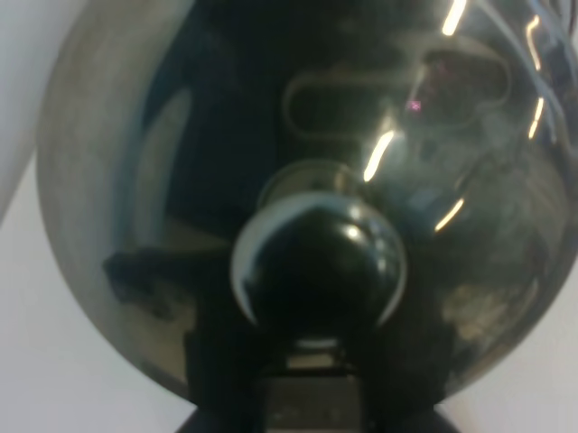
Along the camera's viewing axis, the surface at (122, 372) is 36 cm out.
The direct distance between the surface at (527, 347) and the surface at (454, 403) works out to 5 cm.
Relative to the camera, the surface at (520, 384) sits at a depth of 29 cm.
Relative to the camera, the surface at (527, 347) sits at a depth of 29 cm.
